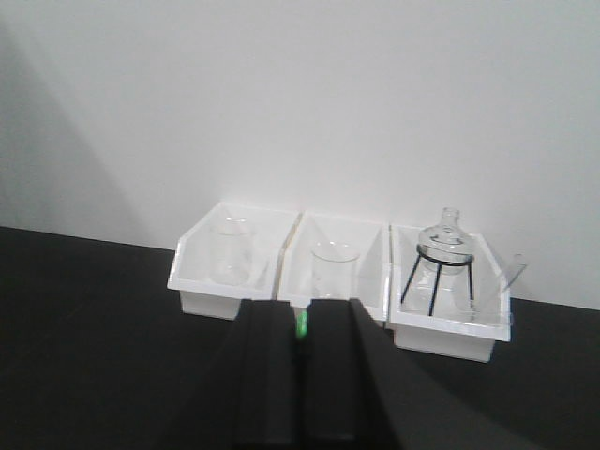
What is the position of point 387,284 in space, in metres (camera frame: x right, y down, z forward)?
(0.123, 0.104, 0.644)

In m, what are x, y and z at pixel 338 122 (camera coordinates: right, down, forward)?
(0.068, -0.148, 0.781)

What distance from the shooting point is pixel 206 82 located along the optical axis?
796 mm

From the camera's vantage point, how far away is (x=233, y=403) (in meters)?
0.08

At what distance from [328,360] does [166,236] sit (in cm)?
85.8

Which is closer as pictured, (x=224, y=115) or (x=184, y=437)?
(x=184, y=437)

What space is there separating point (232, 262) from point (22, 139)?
478mm

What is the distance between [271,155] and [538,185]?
44.6cm

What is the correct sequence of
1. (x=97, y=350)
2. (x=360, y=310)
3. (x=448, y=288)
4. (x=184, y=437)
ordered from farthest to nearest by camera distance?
(x=448, y=288) > (x=97, y=350) > (x=360, y=310) > (x=184, y=437)

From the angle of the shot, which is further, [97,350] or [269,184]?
[269,184]

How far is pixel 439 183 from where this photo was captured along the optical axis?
2.583ft

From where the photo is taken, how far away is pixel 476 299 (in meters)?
0.69

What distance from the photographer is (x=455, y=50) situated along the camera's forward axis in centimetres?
71.6

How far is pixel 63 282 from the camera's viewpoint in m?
0.77

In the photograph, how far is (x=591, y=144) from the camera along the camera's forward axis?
2.387 feet

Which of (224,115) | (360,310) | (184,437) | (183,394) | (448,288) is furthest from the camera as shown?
(224,115)

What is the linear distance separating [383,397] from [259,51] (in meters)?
0.75

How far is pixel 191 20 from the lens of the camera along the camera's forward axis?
767mm

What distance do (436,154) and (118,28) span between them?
576 millimetres

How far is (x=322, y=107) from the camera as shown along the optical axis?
0.78 m

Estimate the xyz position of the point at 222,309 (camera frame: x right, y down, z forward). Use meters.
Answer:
(-0.112, 0.148, 0.686)

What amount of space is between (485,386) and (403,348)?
112 millimetres

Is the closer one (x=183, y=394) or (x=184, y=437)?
(x=184, y=437)
